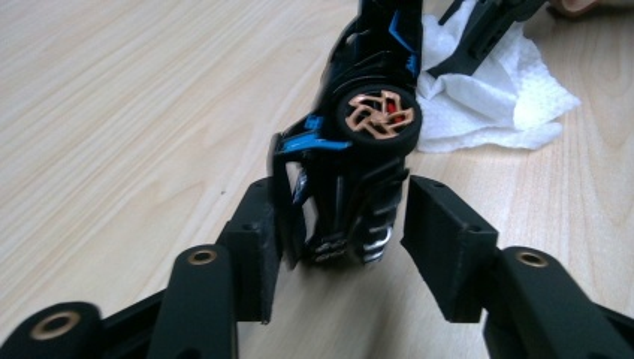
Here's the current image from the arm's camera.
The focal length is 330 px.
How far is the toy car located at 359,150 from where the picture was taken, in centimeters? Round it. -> roughly 8 centimeters
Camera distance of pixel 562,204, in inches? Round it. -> roughly 5 inches
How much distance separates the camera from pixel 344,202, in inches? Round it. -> roughly 3 inches
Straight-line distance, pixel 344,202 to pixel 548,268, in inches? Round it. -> roughly 2 inches
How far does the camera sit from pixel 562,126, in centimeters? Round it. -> roughly 16 centimeters
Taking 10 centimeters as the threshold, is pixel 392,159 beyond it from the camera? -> no
